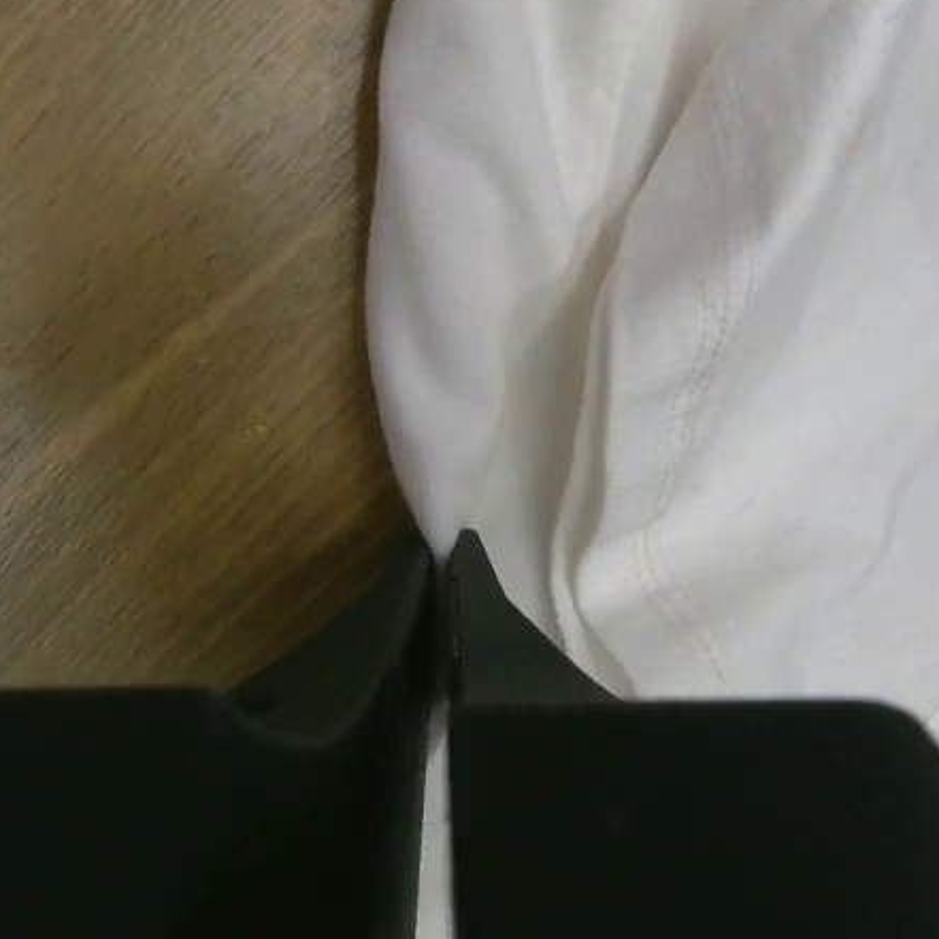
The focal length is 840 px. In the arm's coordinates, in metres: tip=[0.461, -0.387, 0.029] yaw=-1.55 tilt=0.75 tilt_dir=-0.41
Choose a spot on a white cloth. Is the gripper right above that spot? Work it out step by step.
White cloth: at (761, 301)
Going straight down, the gripper lands at: (440, 543)
Offset right in the image ≈ 0.058 m
Offset up in the image ≈ 0.043 m
Image right, in the arm's axes = (cos(yaw), sin(yaw)) = (cos(-1.55), sin(-1.55)) = (0.021, -1.000)
Image up, in the arm's axes = (-sin(yaw), cos(yaw)) = (1.000, 0.021)
Move = offset right × image right + offset up × image up = 0.058 × (0.021, -1.000) + 0.043 × (1.000, 0.021) = (0.044, -0.057) m
Goal = tip + move = (0.461, -0.387) + (0.044, -0.057) = (0.505, -0.444) m
Length of the move = √(0.044² + (-0.057)²) = 0.072 m
Lined up (within 0.02 m)? 0.072 ≥ 0.02, so no
